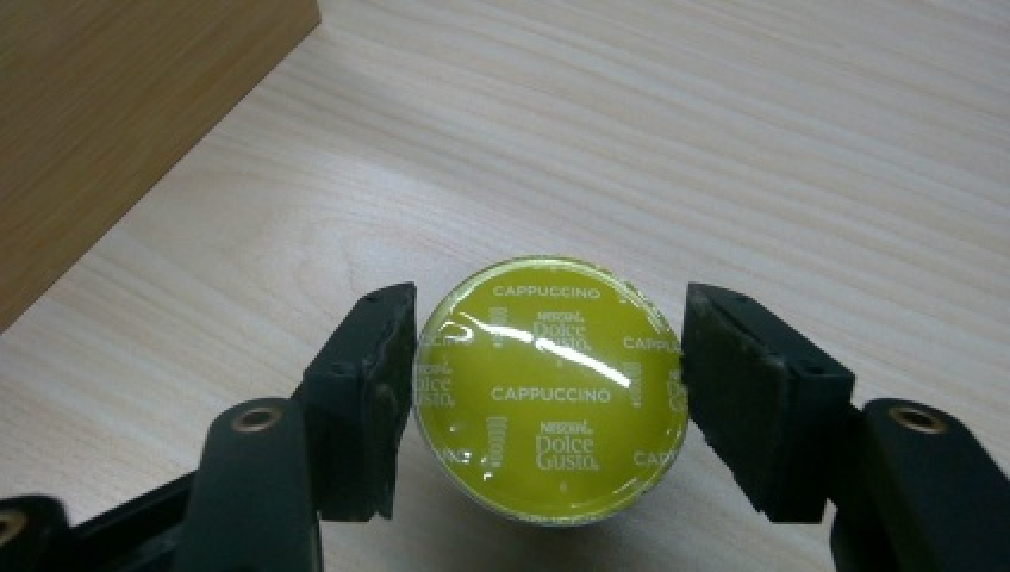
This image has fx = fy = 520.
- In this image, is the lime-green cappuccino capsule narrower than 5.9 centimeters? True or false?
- true
